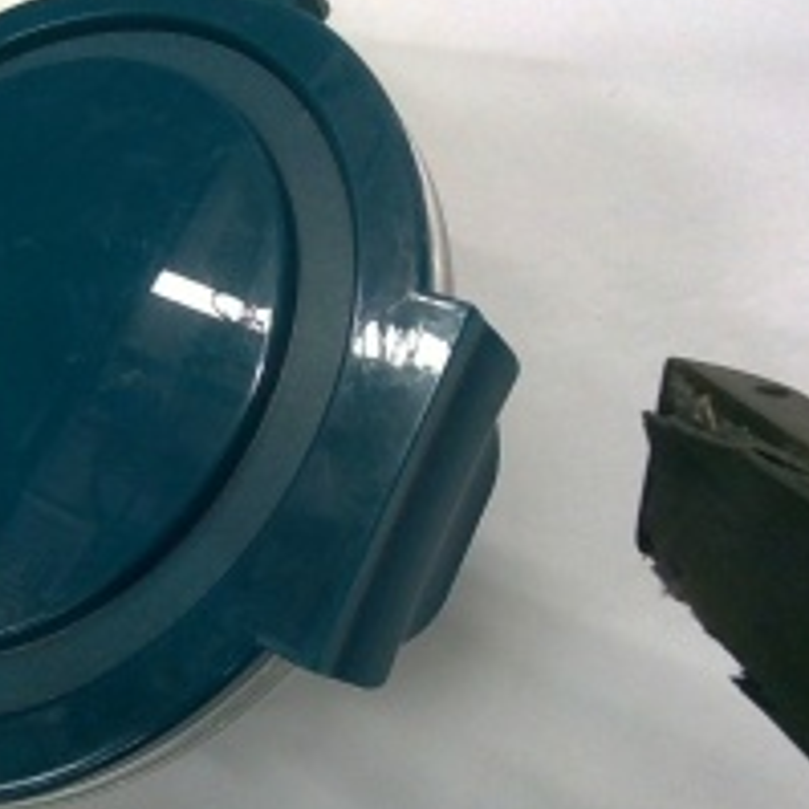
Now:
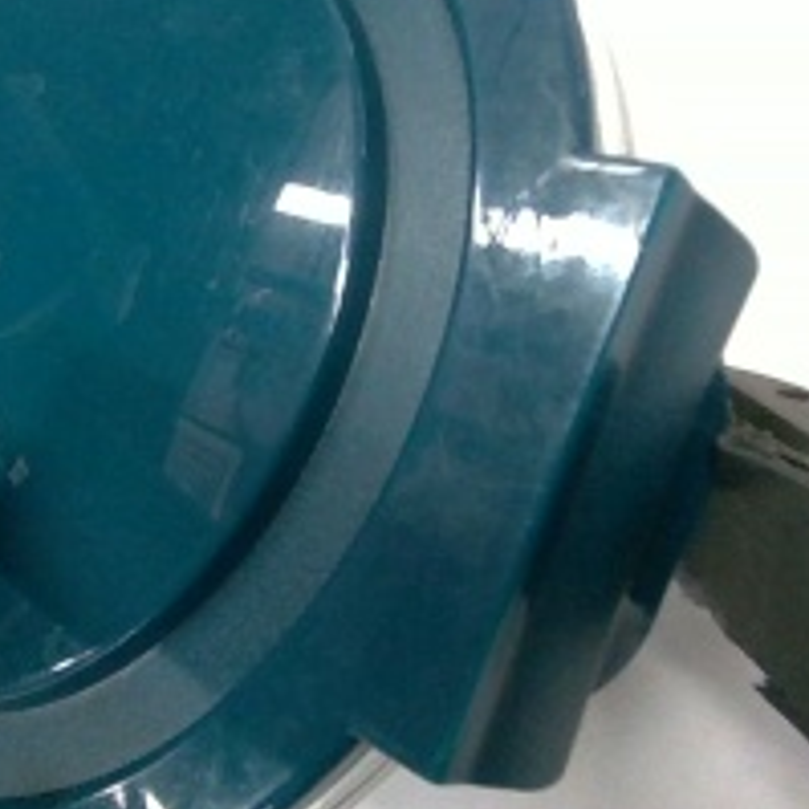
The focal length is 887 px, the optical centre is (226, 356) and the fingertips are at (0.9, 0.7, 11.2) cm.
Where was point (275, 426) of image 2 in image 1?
[213, 451]
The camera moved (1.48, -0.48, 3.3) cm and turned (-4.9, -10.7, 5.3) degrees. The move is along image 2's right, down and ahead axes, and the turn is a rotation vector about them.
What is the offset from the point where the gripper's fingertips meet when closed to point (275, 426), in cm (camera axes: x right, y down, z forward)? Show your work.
In image 1: (213, 451)
Lens distortion: small
Corrected for the turn = (213, 451) rotated by (4.9, 10.7, -5.3) degrees = (385, 369)
Shift in x = 385 − 275 = 110 px
Pixels from centre = 385 − 226 = 159 px
Depth = (focal length × move right − pixels from centre × move ahead) / shift = (887 × 1.48 − 159 × 3.3) / 110 = (1312.76 − 524.7) / 110 = 788.06 / 110 = 7.2 cm
Right of the camera = (x − centre x) × depth / focal length = (275 − 226) × 7.2 / 887 = 0.4 cm
Down from the camera = (y − centre y) × depth / focal length = (426 − 356) × 7.2 / 887 = 0.6 cm
From the fingertips = (right, down, depth) − fingertips = (0.4, 0.6, 7.2) − (0.9, 0.7, 11.2) = (-0.5, -0.1, -4.0) cm
Would the fingertips close on that exact spot? maybe
